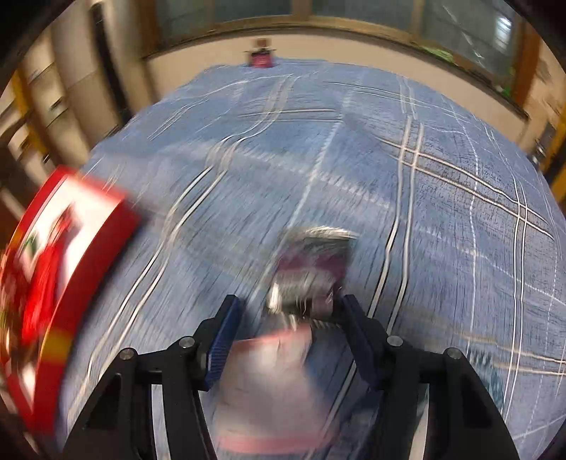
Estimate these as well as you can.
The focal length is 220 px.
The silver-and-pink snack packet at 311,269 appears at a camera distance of 0.117 meters.
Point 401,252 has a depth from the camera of 0.136 meters.
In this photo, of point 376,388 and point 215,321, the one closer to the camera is point 376,388.
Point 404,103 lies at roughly 0.211 meters from the camera.
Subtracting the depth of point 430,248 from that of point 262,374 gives -0.038 meters.
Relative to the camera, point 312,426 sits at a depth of 0.085 meters.
